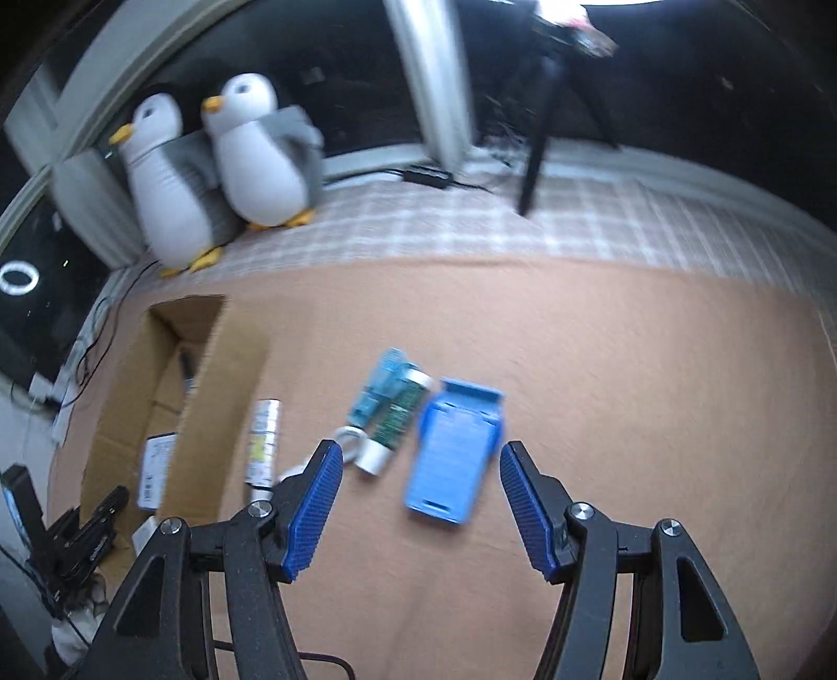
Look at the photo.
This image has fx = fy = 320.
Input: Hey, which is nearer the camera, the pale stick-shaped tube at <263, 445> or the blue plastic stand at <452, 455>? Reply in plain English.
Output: Checking the pale stick-shaped tube at <263, 445> against the blue plastic stand at <452, 455>, the one with less depth is the blue plastic stand.
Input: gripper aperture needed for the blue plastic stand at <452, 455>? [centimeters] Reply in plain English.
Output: A gripper closing on the blue plastic stand at <452, 455> needs an opening of about 4.1 centimetres.
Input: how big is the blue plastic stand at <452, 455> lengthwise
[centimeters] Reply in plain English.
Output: The length of the blue plastic stand at <452, 455> is about 7.9 centimetres.
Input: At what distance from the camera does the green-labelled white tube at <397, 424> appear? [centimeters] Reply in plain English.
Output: From where the picture was taken, the green-labelled white tube at <397, 424> is about 19.6 centimetres away.
